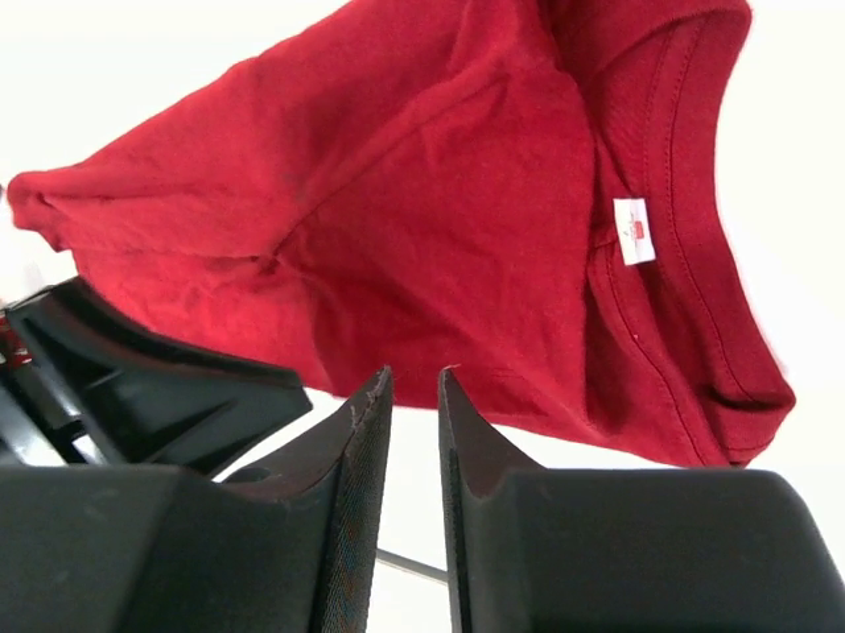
### Is the small pale tag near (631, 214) found to the left or right of the red cloth near (388, 190) in this wrist-cam image?
Right

### do the fingertips undershoot the small pale tag when the gripper goes 5 centimetres forward?
Yes

